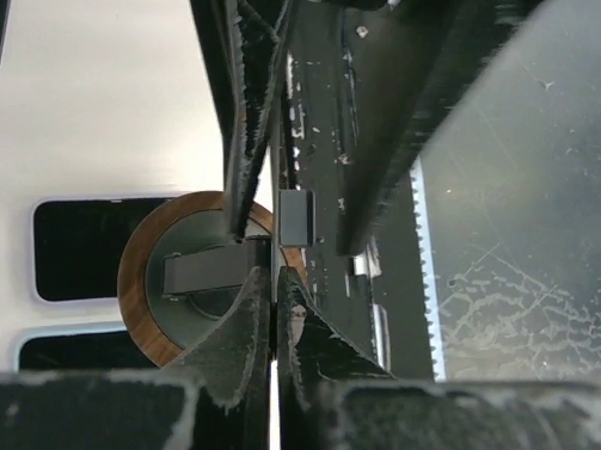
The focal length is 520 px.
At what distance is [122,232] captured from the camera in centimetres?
36.4

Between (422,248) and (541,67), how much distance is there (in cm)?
26.6

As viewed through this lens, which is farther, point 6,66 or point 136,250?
point 6,66

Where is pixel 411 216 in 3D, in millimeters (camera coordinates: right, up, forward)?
(99, 8, 470)

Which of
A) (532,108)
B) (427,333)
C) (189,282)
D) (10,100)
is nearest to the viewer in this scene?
(189,282)

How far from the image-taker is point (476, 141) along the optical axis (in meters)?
0.51

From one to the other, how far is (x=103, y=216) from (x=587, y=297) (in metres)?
0.47

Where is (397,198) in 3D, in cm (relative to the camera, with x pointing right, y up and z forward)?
(8.6, 2.4, 46.7)

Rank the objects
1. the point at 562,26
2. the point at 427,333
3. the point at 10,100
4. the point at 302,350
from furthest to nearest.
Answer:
1. the point at 562,26
2. the point at 427,333
3. the point at 10,100
4. the point at 302,350

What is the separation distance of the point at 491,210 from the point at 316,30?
240mm

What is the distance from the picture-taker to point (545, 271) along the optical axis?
52.1 cm

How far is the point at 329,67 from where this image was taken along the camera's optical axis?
46.3 centimetres

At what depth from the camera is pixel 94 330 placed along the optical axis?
348 mm

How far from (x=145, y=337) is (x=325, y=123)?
0.912 ft

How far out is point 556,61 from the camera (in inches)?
22.78

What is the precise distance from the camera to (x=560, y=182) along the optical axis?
21.63 inches

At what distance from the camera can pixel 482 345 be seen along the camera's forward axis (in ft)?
1.57

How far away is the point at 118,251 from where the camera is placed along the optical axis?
36.1 centimetres

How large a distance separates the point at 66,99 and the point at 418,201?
0.31m

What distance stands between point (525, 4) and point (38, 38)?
0.37m

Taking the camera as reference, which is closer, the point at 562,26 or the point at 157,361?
the point at 157,361

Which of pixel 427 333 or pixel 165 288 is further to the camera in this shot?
pixel 427 333

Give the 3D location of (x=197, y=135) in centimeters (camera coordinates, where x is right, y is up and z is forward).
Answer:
(-8.2, 7.1, 40.7)
